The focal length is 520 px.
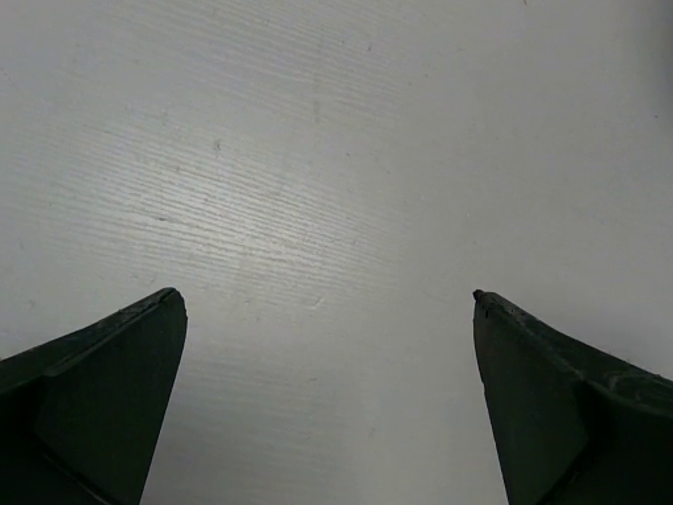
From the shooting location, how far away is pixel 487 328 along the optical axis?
0.441ft

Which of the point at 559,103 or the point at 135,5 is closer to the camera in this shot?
the point at 135,5

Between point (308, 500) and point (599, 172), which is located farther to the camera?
point (599, 172)

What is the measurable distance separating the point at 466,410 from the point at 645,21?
35.5cm

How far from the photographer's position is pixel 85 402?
0.095m

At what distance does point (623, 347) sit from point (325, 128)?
0.269 metres

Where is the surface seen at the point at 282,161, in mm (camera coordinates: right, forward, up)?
(-32, 305, 53)

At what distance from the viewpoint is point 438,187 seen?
339 millimetres

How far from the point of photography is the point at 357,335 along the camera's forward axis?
0.311 m

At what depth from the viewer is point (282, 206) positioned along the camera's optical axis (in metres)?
0.302

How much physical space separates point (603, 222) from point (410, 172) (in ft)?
0.539

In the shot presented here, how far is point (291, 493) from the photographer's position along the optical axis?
0.290 m

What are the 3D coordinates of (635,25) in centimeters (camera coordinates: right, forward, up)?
(24.7, 41.7, 18.7)

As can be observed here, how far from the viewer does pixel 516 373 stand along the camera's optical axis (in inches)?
4.36

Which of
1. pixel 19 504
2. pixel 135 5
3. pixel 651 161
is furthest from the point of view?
pixel 651 161

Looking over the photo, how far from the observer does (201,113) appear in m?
0.292

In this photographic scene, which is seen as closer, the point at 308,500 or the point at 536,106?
the point at 308,500

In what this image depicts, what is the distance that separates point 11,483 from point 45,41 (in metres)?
0.261

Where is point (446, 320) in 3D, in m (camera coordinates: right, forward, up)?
(0.070, 0.332, -0.044)

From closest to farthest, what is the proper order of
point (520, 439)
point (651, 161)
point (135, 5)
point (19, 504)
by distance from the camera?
1. point (19, 504)
2. point (520, 439)
3. point (135, 5)
4. point (651, 161)

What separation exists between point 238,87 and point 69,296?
0.146 meters

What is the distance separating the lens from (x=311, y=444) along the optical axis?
0.970 ft

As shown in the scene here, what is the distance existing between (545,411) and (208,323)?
0.711ft
